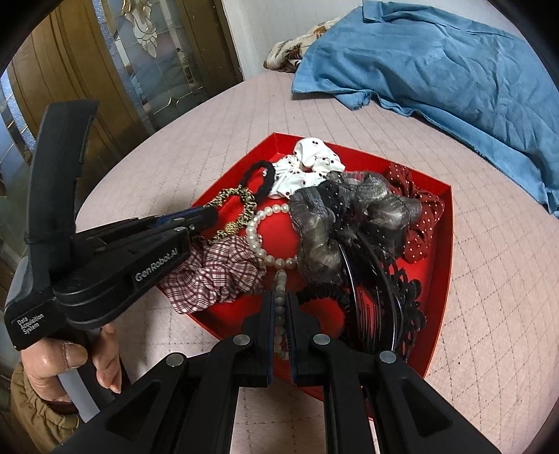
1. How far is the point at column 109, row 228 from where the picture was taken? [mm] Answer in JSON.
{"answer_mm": 131}
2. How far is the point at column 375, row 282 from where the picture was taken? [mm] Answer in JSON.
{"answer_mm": 124}
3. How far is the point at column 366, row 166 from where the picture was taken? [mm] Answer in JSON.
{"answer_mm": 224}
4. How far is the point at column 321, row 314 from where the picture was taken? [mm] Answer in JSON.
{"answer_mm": 157}
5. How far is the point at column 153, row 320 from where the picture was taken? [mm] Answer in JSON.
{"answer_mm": 174}
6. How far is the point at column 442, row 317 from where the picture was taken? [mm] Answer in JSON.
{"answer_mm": 106}
